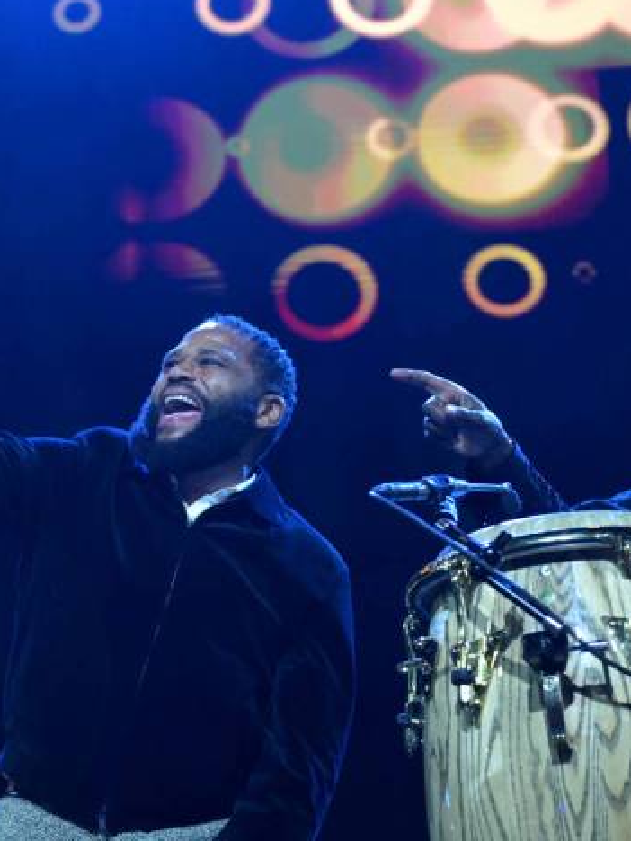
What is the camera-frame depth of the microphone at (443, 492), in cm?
277.9
